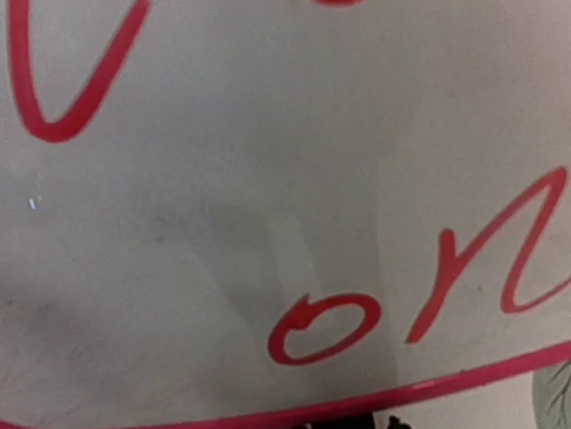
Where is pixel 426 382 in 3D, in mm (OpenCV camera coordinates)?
(26, 33, 87)

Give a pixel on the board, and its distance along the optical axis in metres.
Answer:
(324, 148), 0.049 metres

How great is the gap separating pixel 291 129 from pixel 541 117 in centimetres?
2.8

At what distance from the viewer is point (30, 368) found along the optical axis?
0.236 feet

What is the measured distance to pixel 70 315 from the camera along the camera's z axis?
6.4cm

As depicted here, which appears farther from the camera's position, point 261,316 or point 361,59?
point 261,316

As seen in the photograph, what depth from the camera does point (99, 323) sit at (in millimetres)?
66

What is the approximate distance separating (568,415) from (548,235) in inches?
2.66

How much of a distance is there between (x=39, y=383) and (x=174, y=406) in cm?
2.5

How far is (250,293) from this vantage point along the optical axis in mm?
64

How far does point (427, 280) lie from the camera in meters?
0.065

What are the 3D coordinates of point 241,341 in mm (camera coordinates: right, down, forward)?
(-7, 19, 71)

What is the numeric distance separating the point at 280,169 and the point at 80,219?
0.024m

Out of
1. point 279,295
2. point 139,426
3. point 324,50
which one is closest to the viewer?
point 324,50

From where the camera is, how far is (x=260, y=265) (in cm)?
6.0

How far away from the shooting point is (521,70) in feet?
0.145

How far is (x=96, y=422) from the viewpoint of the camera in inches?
3.42

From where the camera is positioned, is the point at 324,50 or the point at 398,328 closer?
the point at 324,50
